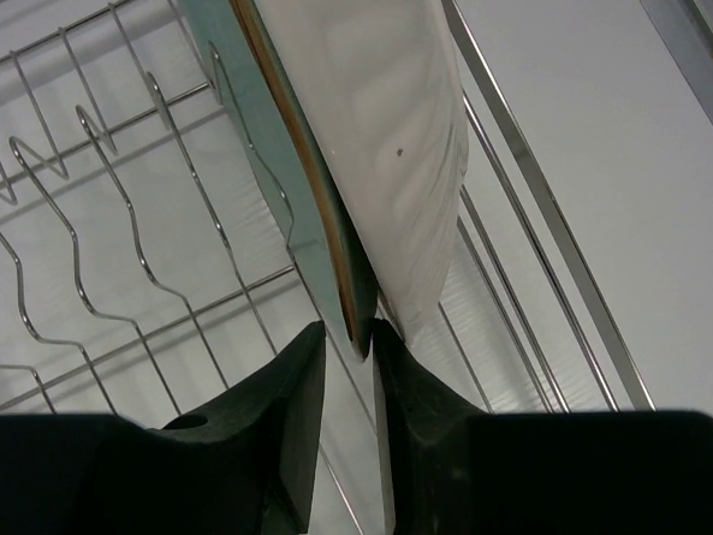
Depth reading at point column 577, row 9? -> around 27.9 cm
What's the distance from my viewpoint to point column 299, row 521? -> around 10.0 cm
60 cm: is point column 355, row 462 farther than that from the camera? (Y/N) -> N
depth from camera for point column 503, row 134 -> around 27.7 cm
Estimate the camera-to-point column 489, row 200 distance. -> around 27.6 cm
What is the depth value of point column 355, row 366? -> around 27.4 cm
